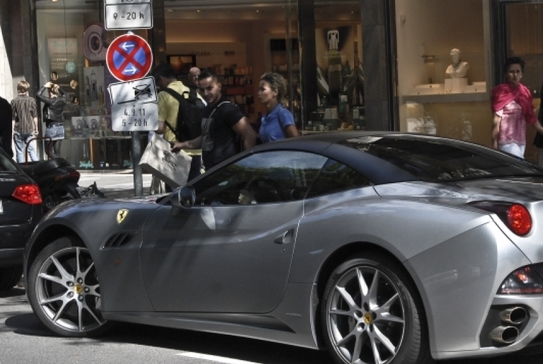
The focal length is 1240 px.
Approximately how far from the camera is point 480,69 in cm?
1911

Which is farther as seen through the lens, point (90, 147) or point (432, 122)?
point (90, 147)

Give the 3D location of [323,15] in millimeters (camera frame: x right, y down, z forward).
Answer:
(902, -2877, 21362)

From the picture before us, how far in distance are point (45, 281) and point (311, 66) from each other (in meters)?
13.0

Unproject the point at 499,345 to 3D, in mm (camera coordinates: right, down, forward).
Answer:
(1214, 869, 6577)

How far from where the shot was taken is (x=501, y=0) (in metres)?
18.8

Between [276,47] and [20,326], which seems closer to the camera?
[20,326]

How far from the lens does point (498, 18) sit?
18.9 metres

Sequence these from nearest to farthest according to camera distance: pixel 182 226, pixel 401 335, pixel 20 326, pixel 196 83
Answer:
1. pixel 401 335
2. pixel 182 226
3. pixel 20 326
4. pixel 196 83

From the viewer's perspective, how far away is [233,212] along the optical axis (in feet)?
25.8

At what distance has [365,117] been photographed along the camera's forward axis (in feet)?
67.5

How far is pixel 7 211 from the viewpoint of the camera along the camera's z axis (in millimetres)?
11158

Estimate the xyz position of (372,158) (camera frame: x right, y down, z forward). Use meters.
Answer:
(0.61, -0.14, 7.47)

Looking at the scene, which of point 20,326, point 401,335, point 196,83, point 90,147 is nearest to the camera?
point 401,335

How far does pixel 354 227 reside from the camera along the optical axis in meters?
7.00

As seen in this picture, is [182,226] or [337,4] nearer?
[182,226]

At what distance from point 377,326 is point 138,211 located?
225 centimetres

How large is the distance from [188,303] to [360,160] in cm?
153

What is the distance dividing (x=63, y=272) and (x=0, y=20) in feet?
65.9

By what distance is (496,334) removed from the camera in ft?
21.5

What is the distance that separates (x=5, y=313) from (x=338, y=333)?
425cm

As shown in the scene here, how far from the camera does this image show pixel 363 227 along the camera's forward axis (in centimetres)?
695

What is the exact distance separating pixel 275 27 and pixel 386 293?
16.1 meters
